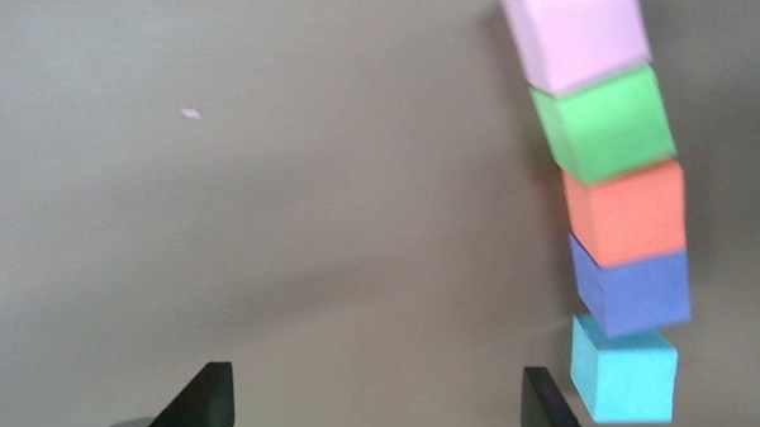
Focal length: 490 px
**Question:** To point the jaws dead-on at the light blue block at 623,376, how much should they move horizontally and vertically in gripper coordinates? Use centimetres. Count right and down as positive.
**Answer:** 17.0, 8.3

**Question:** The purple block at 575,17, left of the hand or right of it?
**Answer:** right

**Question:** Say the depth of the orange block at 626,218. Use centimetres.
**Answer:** 32.3

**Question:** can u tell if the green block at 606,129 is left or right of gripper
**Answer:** right

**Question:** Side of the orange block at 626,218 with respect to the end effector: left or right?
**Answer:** right

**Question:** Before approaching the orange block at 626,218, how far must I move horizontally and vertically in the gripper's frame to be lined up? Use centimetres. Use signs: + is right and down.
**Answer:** 15.3, -4.0

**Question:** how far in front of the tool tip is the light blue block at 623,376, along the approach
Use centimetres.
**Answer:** 19.4

